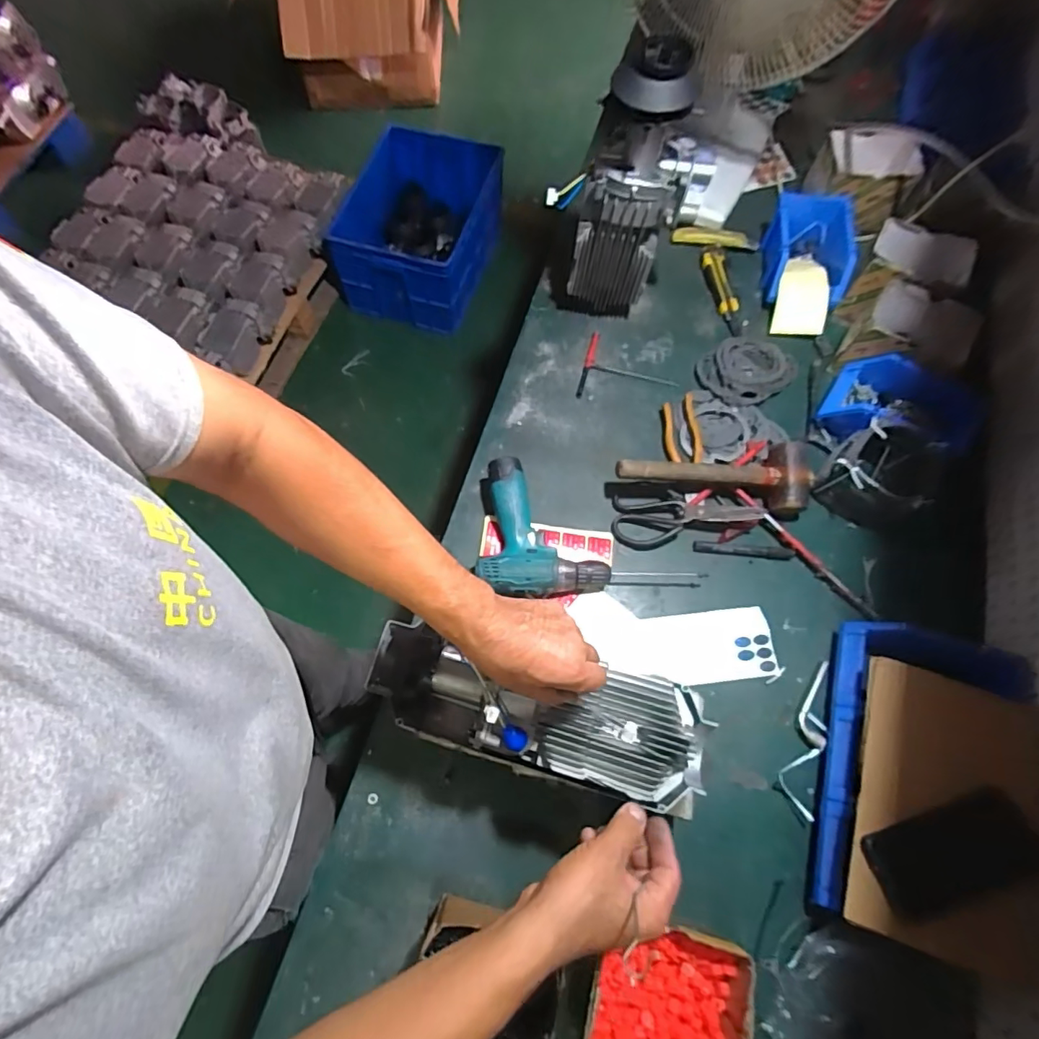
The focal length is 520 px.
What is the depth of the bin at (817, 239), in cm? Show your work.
Edge pixels: (830, 195), (830, 309)
Real span across the line of sight ≈ 19.4 cm
Span in pixels = 309 - 195 = 114 px
Distance = focal length × real span / span in pixels = 520 × 19.4 / 114 = 88.5 cm
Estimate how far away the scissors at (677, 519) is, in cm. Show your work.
Edge pixels: (611, 524), (761, 520)
Real span across the line of sight ≈ 21.6 cm
Span in pixels = √((761 - 611)² + (524 - 520)²) = 150 px
Distance = focal length × real span / span in pixels = 520 × 21.6 / 150 = 74.9 cm
